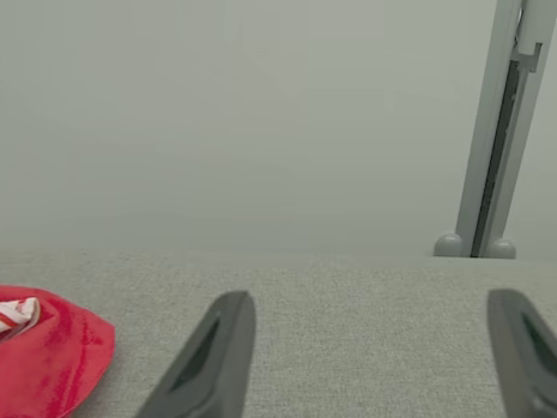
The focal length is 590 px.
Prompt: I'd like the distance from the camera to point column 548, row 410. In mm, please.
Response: 71

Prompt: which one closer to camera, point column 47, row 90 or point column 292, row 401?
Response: point column 292, row 401

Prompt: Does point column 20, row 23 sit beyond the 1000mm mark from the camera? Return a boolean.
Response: false

